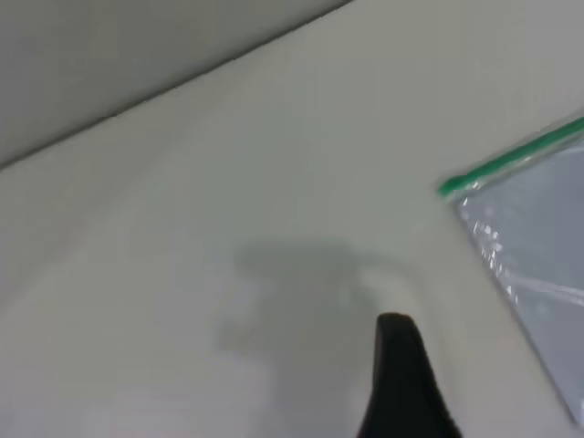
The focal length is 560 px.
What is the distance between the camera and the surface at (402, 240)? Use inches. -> around 19.3 inches
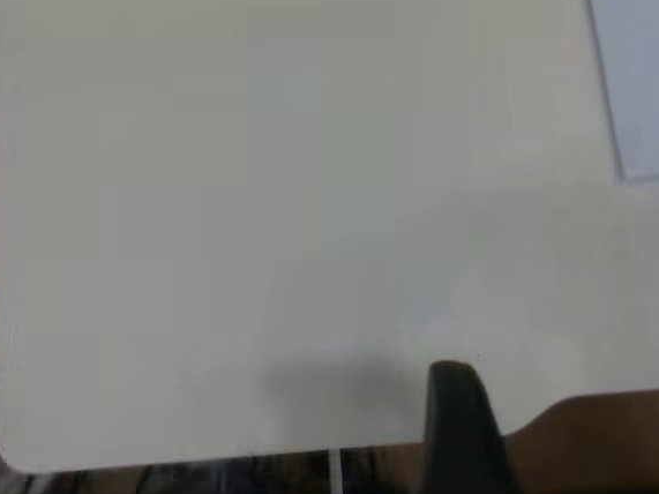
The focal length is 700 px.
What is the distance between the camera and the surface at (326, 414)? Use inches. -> around 21.3 inches
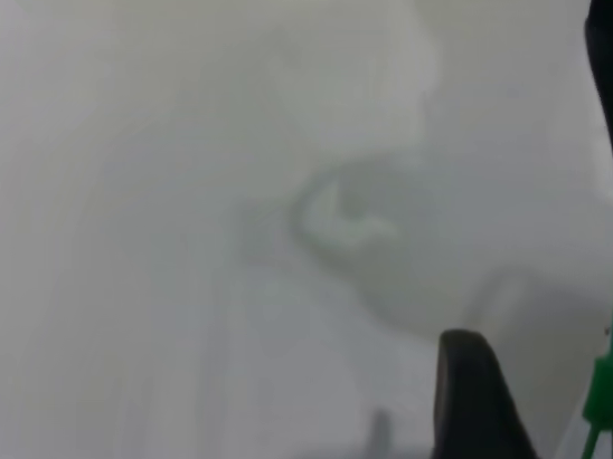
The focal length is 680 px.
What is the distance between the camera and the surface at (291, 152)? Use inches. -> around 12.4 inches
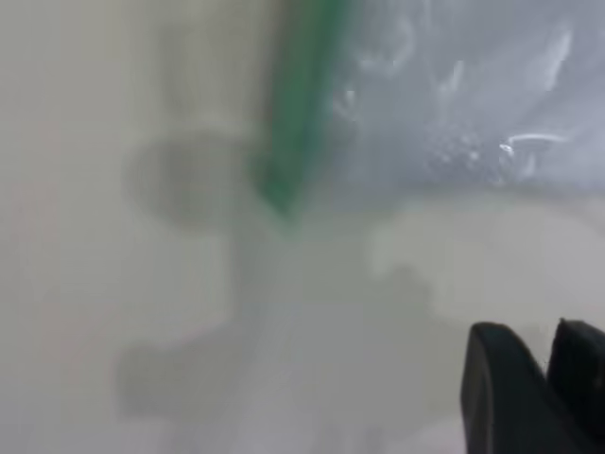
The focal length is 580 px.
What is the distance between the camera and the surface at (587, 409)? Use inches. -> around 4.2 inches
